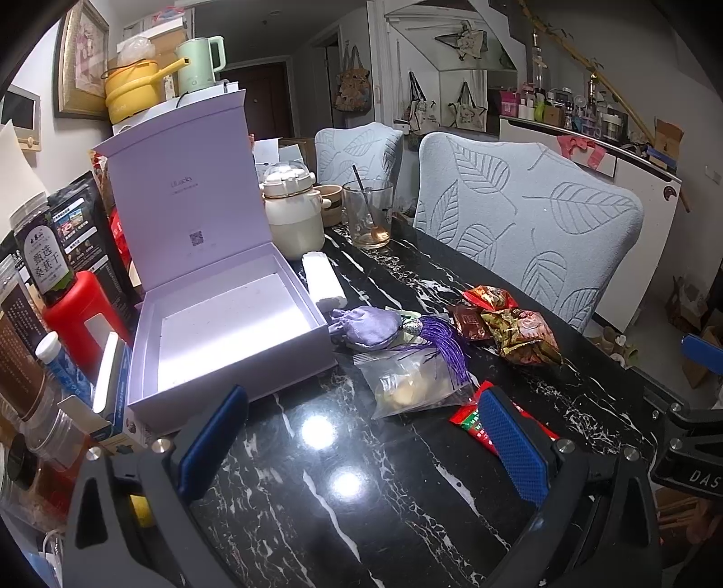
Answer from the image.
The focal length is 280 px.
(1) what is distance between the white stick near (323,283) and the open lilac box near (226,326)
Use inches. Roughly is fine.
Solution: 6 in
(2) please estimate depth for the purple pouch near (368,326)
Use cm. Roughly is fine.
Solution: 26 cm from the camera.
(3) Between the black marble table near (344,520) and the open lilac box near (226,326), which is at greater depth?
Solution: My answer is the open lilac box.
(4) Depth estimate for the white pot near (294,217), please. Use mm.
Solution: Close to 399 mm.
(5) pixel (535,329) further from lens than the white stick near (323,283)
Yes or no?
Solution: no
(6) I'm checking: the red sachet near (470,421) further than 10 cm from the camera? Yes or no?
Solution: yes
